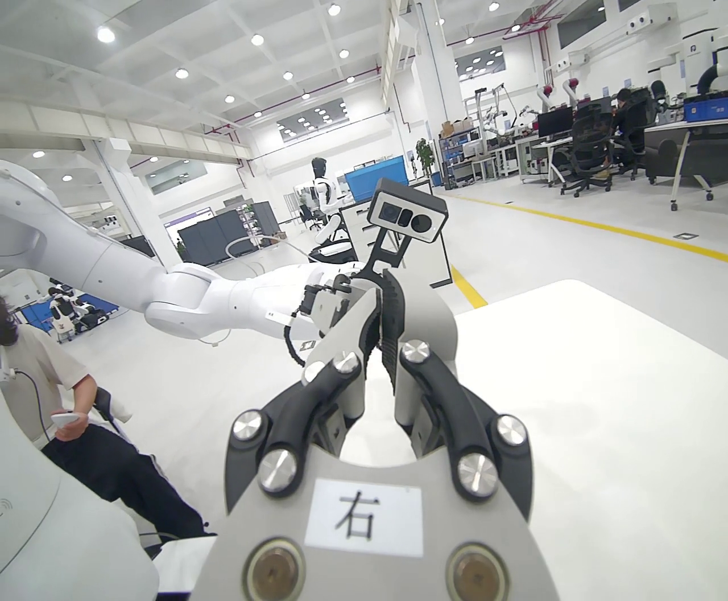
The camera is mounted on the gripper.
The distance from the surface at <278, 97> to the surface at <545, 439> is 7.70 meters.
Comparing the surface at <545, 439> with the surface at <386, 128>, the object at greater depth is the surface at <386, 128>.
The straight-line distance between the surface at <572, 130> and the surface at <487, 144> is 2.39 meters.
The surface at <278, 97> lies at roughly 6.03 meters from the camera.
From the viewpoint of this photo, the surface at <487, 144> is 5.60 meters away.
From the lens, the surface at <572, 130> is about 3.41 meters away.
